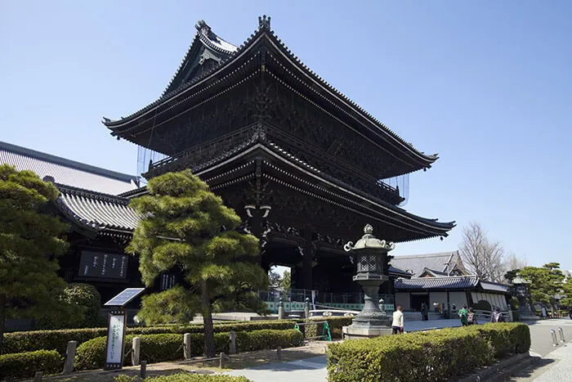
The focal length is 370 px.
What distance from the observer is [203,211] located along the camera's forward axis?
1159cm

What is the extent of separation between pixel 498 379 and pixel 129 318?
13900mm

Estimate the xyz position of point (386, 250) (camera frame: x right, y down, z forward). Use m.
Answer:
(3.39, 2.01, 12.55)

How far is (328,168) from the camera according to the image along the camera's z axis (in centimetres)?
2284

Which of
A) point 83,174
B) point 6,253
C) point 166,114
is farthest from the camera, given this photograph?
point 83,174

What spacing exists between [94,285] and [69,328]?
4.58 m

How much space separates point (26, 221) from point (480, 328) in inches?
494

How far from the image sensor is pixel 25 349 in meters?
9.32

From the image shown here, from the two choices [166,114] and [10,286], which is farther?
[166,114]

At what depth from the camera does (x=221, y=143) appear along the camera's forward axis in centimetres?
2025

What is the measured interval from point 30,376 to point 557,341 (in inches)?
931

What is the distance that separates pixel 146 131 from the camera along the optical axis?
25078 mm

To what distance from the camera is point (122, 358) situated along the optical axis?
30.5ft

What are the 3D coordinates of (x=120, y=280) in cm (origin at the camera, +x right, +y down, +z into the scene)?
(-737, 397, 1662)

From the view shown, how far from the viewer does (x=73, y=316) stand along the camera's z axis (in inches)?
334

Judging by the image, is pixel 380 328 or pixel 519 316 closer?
pixel 380 328

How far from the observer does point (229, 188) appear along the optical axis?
18.3m

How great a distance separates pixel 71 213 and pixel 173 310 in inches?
233

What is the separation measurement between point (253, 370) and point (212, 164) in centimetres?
941

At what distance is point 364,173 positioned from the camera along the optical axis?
86.0 ft

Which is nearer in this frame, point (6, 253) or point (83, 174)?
point (6, 253)

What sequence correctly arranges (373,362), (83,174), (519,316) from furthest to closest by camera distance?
(519,316), (83,174), (373,362)

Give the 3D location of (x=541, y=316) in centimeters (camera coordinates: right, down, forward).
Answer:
(3217, 1585, 4700)
